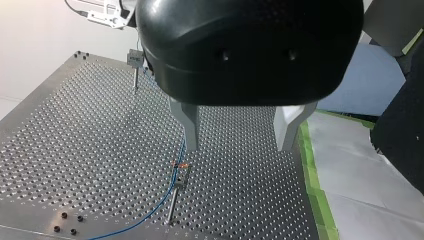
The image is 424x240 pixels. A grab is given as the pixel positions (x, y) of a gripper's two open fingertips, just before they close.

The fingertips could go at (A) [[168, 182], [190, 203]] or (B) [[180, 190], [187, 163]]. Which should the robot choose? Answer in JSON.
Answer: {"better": "A", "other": "finger_hits_object"}

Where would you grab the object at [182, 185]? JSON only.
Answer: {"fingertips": [[168, 189], [189, 194]]}

